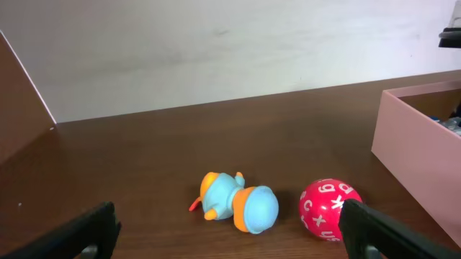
Prompt: Which side of centre, right or left, is the only one the red ball seen at 324,196 is present in?
Response: right

Prompt: If the photo were rotated 360 degrees, which side would the red ball seen at 324,196 end up on, right or left?
Response: right

